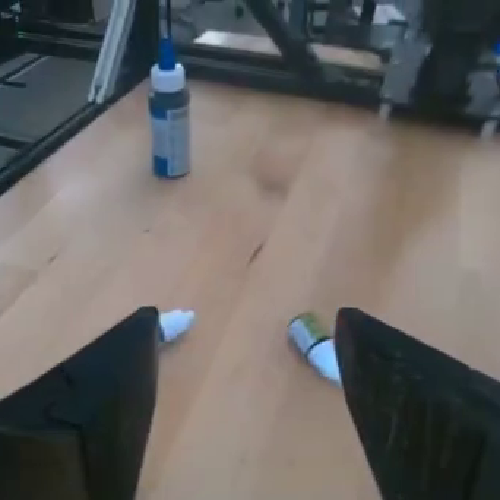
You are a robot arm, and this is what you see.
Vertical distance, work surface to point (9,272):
0.0 centimeters
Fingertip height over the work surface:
14.8 centimeters
